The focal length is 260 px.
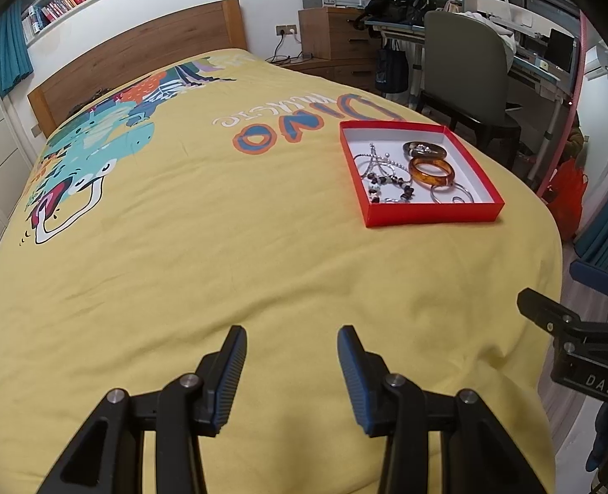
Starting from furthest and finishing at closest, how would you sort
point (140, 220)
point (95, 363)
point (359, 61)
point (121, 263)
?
point (359, 61) → point (140, 220) → point (121, 263) → point (95, 363)

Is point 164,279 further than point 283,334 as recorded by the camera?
Yes

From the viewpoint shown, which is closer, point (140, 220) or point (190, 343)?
point (190, 343)

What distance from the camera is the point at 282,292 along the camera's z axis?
0.785 ft

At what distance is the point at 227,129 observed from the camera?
18.76 inches

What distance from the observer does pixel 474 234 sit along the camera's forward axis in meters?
0.270

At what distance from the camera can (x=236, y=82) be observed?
0.822 meters

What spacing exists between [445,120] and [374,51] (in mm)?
736

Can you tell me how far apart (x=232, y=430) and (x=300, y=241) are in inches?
7.87

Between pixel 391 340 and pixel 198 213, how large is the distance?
10.91 inches

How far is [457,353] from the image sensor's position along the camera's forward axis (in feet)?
0.607

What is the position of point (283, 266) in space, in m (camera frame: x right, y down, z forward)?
(-0.021, 0.020, 0.260)

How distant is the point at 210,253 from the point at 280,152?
213 mm

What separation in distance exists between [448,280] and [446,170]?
0.670 ft

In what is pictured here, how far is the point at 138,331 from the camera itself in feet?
0.723

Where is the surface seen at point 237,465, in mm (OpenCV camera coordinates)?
(-50, 169, 140)

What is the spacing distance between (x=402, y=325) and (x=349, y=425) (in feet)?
0.318

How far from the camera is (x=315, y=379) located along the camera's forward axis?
7.26 inches

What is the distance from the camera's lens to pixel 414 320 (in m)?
0.208

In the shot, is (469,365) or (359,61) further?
(359,61)

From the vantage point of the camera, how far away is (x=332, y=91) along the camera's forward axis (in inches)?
24.18

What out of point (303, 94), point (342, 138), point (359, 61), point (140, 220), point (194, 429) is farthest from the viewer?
point (359, 61)

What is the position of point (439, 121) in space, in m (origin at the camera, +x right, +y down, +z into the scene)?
(1.052, -0.994, 1.619)
